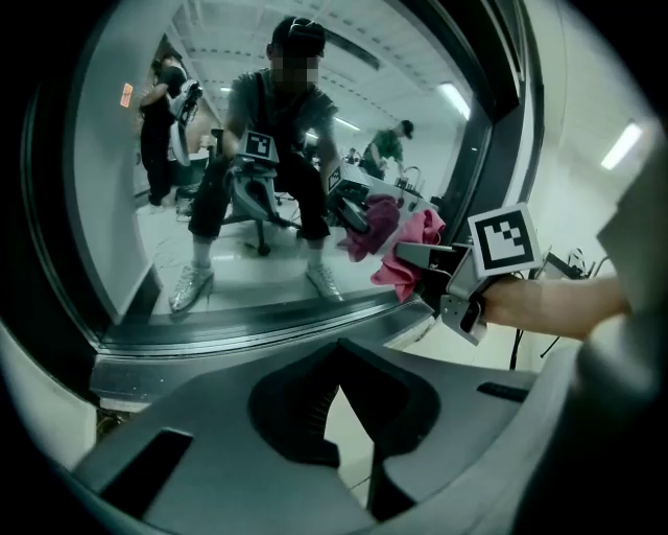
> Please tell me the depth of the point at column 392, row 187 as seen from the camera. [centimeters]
About 109 cm
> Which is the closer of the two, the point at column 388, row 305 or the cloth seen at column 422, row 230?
The cloth seen at column 422, row 230
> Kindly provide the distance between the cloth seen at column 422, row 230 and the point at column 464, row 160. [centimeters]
About 40 cm
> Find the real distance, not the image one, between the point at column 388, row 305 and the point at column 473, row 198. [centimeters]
About 42 cm
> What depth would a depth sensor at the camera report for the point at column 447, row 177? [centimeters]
About 41 cm
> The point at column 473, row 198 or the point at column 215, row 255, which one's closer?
The point at column 473, row 198
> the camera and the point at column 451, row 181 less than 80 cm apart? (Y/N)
Y
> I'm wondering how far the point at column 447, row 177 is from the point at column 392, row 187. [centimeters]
About 74 cm
